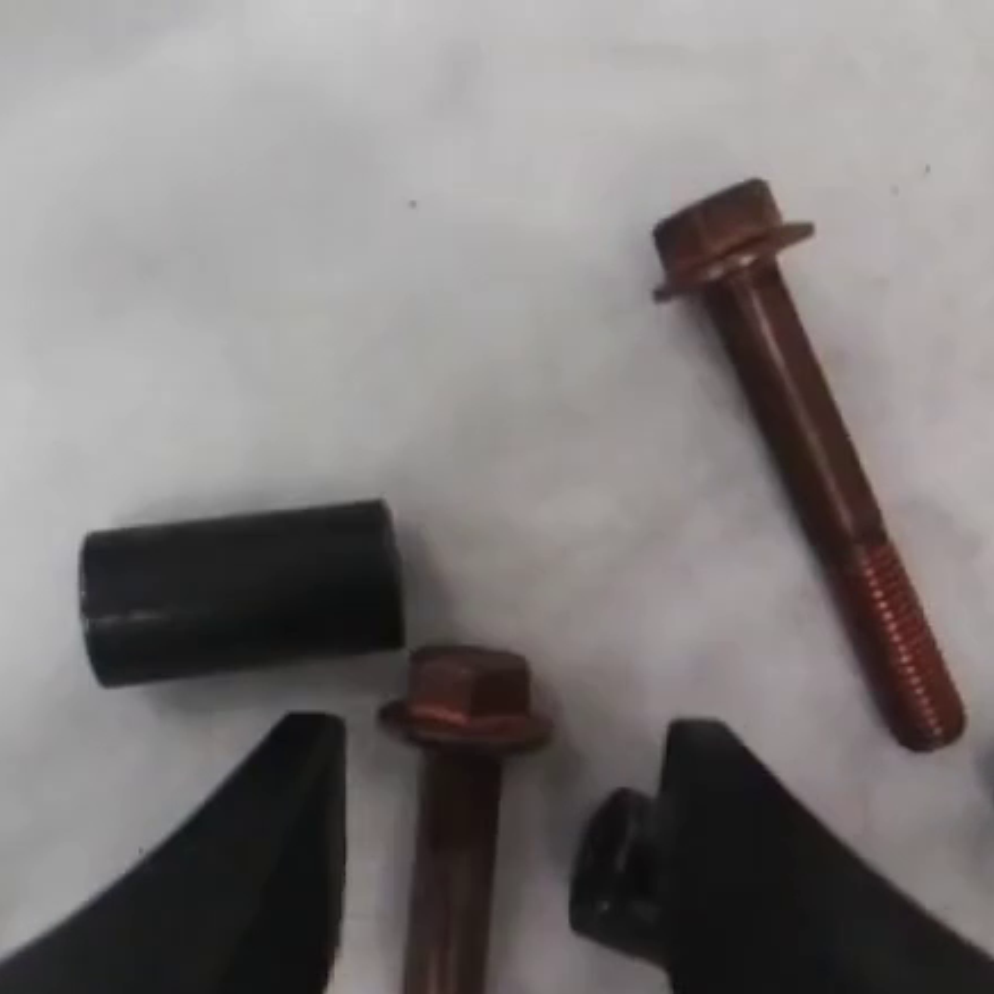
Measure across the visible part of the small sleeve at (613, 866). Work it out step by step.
True size ~ 1.8 cm
Edges: (612, 795), (616, 949)
Size in pixels = sqrt((616 - 612)**2 + (949 - 795)**2) = 154 px
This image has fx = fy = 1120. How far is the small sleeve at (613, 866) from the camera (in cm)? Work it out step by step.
Depth = focal length * true size / size in pixels = 1120 * 1.8 / 154 = 13.1 cm
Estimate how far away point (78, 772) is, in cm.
13.6
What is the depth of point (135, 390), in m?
0.138
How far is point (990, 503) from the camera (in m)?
0.153
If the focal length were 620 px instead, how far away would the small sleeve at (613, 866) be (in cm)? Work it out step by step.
Depth = focal length * true size / size in pixels = 620 * 1.8 / 154 = 7.2 cm
